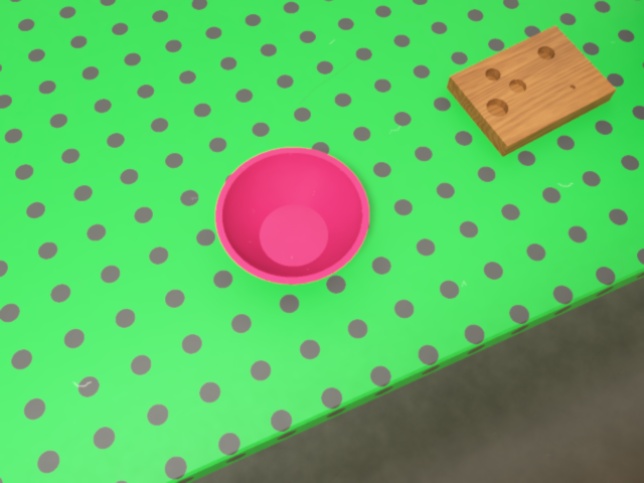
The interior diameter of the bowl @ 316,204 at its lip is 100 mm.
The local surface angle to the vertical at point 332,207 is 38°.
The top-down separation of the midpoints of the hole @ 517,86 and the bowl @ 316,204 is 226 mm.
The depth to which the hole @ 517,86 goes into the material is 6 mm.
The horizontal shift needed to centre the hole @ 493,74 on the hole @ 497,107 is 34 mm.
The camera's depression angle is 65°.
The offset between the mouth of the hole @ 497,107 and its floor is 9 mm.
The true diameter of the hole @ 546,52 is 15 mm.
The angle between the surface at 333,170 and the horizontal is 66°.
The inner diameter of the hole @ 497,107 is 18 mm.
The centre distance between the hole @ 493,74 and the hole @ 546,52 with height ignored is 53 mm.
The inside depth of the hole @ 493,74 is 10 mm.
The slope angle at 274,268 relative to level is 54°.
